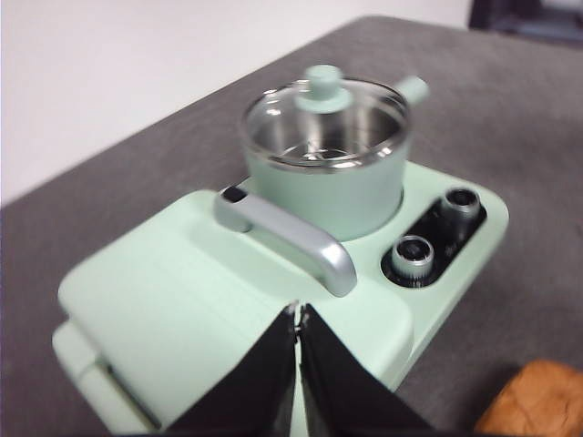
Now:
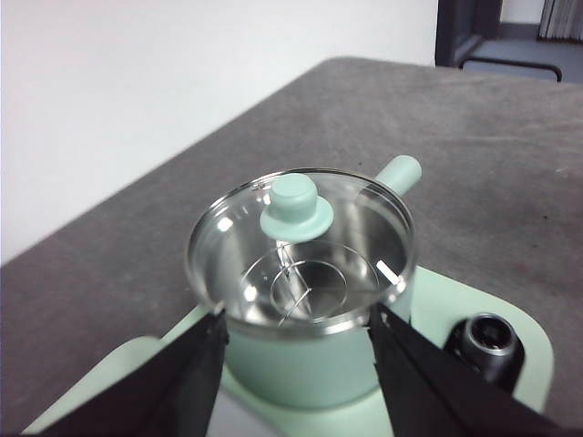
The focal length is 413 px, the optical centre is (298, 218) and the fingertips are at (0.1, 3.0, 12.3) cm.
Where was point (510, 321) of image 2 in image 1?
[477, 192]
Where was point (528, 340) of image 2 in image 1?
[491, 207]
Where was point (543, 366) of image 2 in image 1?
[499, 222]
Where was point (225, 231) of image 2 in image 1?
[271, 118]
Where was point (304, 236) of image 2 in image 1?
[327, 109]
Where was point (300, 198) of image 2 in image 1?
[328, 79]
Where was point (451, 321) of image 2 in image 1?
[433, 196]
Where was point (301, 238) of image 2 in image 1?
[325, 111]
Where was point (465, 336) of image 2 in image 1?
[442, 203]
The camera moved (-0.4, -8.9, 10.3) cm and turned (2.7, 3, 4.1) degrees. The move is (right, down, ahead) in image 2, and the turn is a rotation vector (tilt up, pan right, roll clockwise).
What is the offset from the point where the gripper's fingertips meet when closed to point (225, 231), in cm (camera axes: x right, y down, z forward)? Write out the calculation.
Match in image 1: (271, 118)
Lens distortion: small
Without the rotation = (271, 118) rotated by (-2.7, -3, -4.1) degrees = (243, 141)
Disparity in y = 141 - 231 = -90 px
Pixels from centre = 141 - 218 = -77 px
Depth = (focal length × move down - pixels from centre × move ahead) / disparity = (413 × (-8.9) - (-77) × 10.3) / (-90) = (-3675.7 - (-793.1)) / (-90) = -2882.6 / (-90) = 32.0 cm
Right of the camera = (x - centre x) × depth / focal length = (225 - 298) × 32.0 / 413 = -5.7 cm
Down from the camera = (y - centre y) × depth / focal length = (231 - 218) × 32.0 / 413 = 1.0 cm
From the fingertips = (right, down, depth) - fingertips = (-5.7, 1.0, 32.0) - (0.1, 3.0, 12.3) = (-5.8, -2.0, 19.7) cm
Is that point where the fingertips would close? no
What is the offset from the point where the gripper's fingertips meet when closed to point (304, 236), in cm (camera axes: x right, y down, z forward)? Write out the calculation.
Match in image 1: (327, 109)
Lens distortion: small
Without the rotation = (327, 109) rotated by (-2.7, -3, -4.1) degrees = (298, 129)
Disparity in y = 129 - 236 = -107 px
Pixels from centre = 129 - 218 = -89 px
Depth = (focal length × move down - pixels from centre × move ahead) / disparity = (413 × (-8.9) - (-89) × 10.3) / (-107) = (-3675.7 - (-916.7)) / (-107) = -2759 / (-107) = 25.8 cm
Right of the camera = (x - centre x) × depth / focal length = (304 - 298) × 25.8 / 413 = 0.4 cm
Down from the camera = (y - centre y) × depth / focal length = (236 - 218) × 25.8 / 413 = 1.1 cm
From the fingertips = (right, down, depth) - fingertips = (0.4, 1.1, 25.8) - (0.1, 3.0, 12.3) = (0.3, -1.9, 13.5) cm
Is that point where the fingertips would close? no
